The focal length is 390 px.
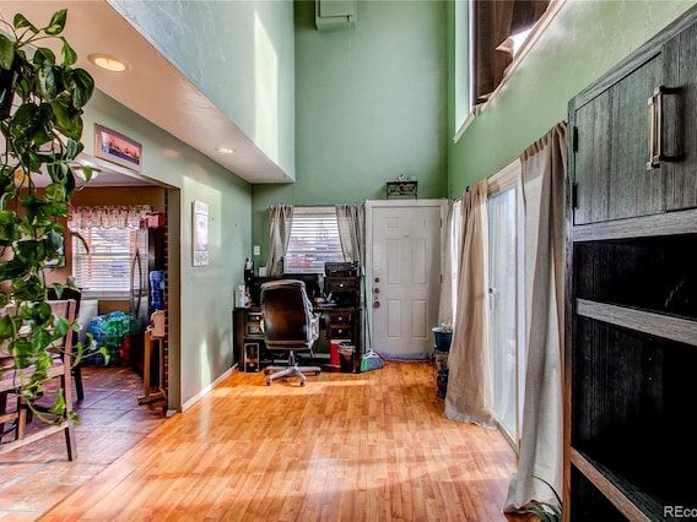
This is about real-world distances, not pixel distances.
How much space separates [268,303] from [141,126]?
79.1 inches

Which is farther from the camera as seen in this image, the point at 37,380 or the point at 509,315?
the point at 509,315

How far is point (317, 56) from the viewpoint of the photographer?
5412mm

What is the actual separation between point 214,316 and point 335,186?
2.37m

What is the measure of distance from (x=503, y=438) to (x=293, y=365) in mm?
2345

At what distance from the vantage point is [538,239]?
6.50 ft

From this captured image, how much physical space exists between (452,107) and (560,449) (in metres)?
4.24

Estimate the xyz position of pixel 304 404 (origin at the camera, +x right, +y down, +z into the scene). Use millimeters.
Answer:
(-403, 1342, 3648)

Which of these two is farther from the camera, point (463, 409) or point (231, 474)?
point (463, 409)

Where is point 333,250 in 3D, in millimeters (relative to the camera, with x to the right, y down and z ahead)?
(-208, -145, 5384)

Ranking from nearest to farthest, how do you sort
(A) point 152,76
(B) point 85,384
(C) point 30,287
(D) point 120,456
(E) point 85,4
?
1. (C) point 30,287
2. (E) point 85,4
3. (A) point 152,76
4. (D) point 120,456
5. (B) point 85,384

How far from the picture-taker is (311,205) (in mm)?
5414

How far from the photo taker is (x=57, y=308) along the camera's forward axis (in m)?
2.67

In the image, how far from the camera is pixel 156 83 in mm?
2306

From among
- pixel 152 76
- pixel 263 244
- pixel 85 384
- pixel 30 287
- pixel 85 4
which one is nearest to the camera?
pixel 30 287

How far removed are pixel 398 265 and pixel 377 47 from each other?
3.02 meters

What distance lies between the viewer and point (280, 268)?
533cm

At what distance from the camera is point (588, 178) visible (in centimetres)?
103

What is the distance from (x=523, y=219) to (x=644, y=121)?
6.18ft

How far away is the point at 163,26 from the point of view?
2.00 m

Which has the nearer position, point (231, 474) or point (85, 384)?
point (231, 474)

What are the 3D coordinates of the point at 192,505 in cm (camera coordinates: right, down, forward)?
(-86, 134, 216)

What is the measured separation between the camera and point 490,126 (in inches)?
129
